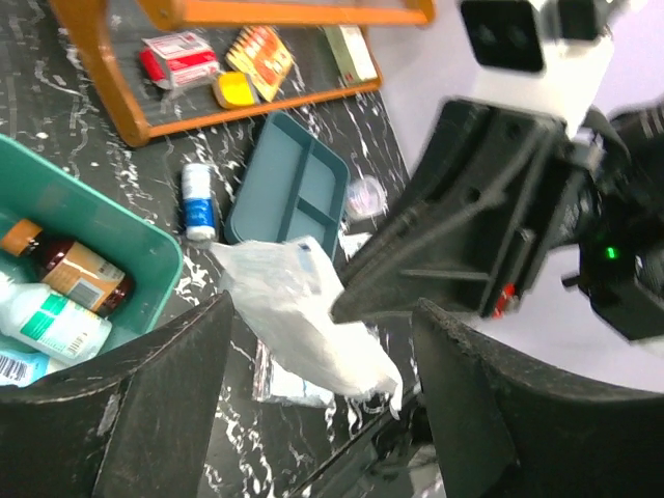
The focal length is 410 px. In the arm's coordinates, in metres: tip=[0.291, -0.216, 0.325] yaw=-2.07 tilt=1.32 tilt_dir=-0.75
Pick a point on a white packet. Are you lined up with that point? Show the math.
White packet: pixel (284, 285)
Where the gripper would land if it went straight down: (83, 356)
Gap right in the image ≈ 0.005 m
Gap up in the image ≈ 0.013 m
Image right, in the arm's axes = (cos(yaw), sin(yaw)) = (cos(-2.07), sin(-2.07)) = (-0.479, -0.878)
Image up, in the arm's axes = (-sin(yaw), cos(yaw)) = (0.878, -0.479)
Move = gap right * image right + gap up * image up = 0.005 * (-0.479, -0.878) + 0.013 * (0.878, -0.479) = (0.009, -0.011) m
Target = tip + move = (0.291, -0.216) + (0.009, -0.011) = (0.300, -0.227) m
Distance to move = sqrt(0.009^2 + (-0.011)^2) = 0.014 m
Lined up (within 0.02 m)? 0.014 < 0.02, so yes
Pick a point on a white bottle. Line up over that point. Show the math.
White bottle: pixel (37, 315)
Where the gripper would land if it went straight down: (83, 356)
Gap right in the image ≈ -0.048 m
Gap up in the image ≈ 0.023 m
Image right, in the arm's axes = (cos(yaw), sin(yaw)) = (cos(-2.07), sin(-2.07)) = (-0.479, -0.878)
Image up, in the arm's axes = (-sin(yaw), cos(yaw)) = (0.878, -0.479)
Move = gap right * image right + gap up * image up = -0.048 * (-0.479, -0.878) + 0.023 * (0.878, -0.479) = (0.043, 0.031) m
Target = tip + move = (0.291, -0.216) + (0.043, 0.031) = (0.334, -0.185) m
Distance to move = sqrt(0.043^2 + 0.031^2) = 0.053 m
Already lined up (within 0.02 m)? 0.053 >= 0.02, so no
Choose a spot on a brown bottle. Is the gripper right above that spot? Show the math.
Brown bottle: pixel (77, 272)
Where the gripper would land if it went straight down: (83, 356)
Gap right in the image ≈ -0.028 m
Gap up in the image ≈ 0.062 m
Image right, in the arm's axes = (cos(yaw), sin(yaw)) = (cos(-2.07), sin(-2.07)) = (-0.479, -0.878)
Image up, in the arm's axes = (-sin(yaw), cos(yaw)) = (0.878, -0.479)
Move = gap right * image right + gap up * image up = -0.028 * (-0.479, -0.878) + 0.062 * (0.878, -0.479) = (0.068, -0.005) m
Target = tip + move = (0.291, -0.216) + (0.068, -0.005) = (0.359, -0.221) m
Distance to move = sqrt(0.068^2 + (-0.005)^2) = 0.068 m
Lined up (within 0.02 m)? 0.068 >= 0.02, so no
